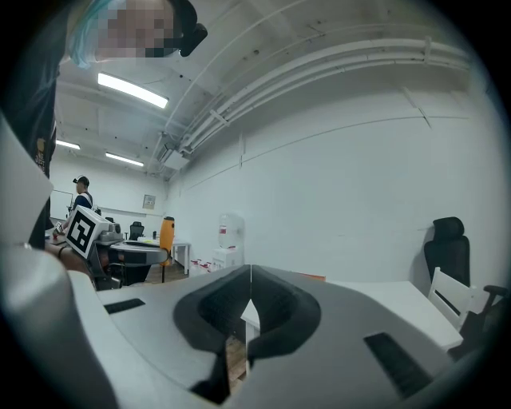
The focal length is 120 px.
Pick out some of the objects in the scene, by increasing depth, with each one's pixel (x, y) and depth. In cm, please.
1. orange punching bag: [168, 226]; 19.8 cm
2. white air conditioner: [167, 156]; 258.2 cm
3. framed picture: [149, 200]; 369.4 cm

